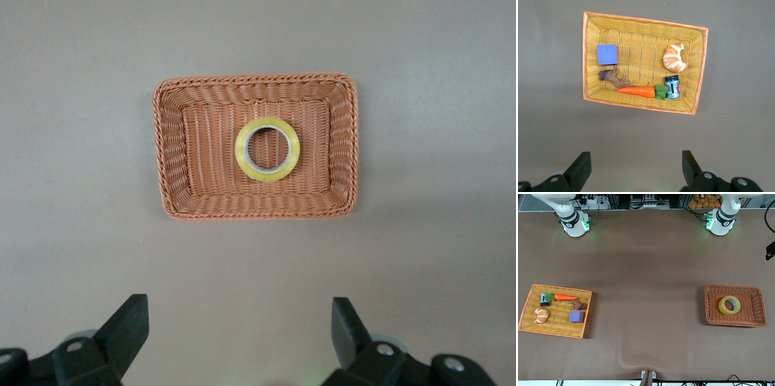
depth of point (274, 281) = 25.2 inches
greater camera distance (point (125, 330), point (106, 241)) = Point (106, 241)
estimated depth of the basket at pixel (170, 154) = 22.3 inches
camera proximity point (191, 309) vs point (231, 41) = Point (231, 41)
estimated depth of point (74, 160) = 24.2 inches
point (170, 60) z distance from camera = 22.8 inches
